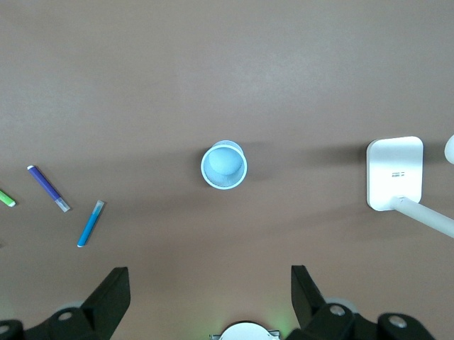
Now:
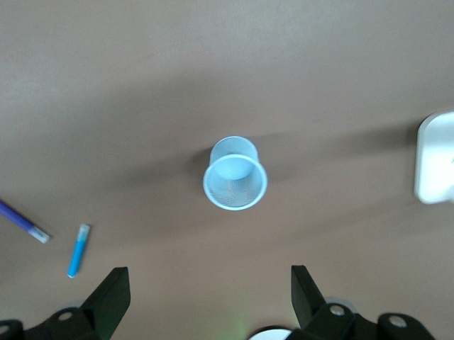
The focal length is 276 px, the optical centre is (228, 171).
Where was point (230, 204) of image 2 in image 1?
[218, 184]
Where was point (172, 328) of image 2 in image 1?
[156, 312]
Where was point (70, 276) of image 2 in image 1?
[79, 246]
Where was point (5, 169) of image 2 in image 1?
[52, 147]
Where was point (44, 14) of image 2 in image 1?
[109, 42]
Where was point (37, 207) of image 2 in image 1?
[67, 181]
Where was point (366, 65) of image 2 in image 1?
[326, 98]
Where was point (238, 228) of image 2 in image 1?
[224, 218]
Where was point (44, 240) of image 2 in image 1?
[66, 210]
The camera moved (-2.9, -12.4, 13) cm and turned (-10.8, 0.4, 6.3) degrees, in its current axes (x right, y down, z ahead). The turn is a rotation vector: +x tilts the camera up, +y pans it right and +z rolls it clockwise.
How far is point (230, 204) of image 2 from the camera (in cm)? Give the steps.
Match in image 1: (218, 184)
Lens distortion: small
Corrected for the turn = (218, 184) rotated by (10.8, -0.4, -6.3) degrees = (215, 133)
Disparity in y = 133 - 204 = -71 px
Pixels from centre = 133 - 171 = -38 px
Depth = (focal length * move down - pixels from centre * move ahead) / disparity = (276 * (-12.4) - (-38) * 13) / (-71) = (-3422.4 - (-494)) / (-71) = -2928.4 / (-71) = 41.2 cm
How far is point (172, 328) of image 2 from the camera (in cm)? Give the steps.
Match in image 1: (156, 312)
Lens distortion: small
Corrected for the turn = (156, 312) rotated by (10.8, -0.4, -6.3) degrees = (171, 258)
Disparity in y = 258 - 328 = -70 px
Pixels from centre = 258 - 171 = 87 px
Depth = (focal length * move down - pixels from centre * move ahead) / disparity = (276 * (-12.4) - 87 * 13) / (-70) = (-3422.4 - 1131) / (-70) = -4553.4 / (-70) = 65.0 cm
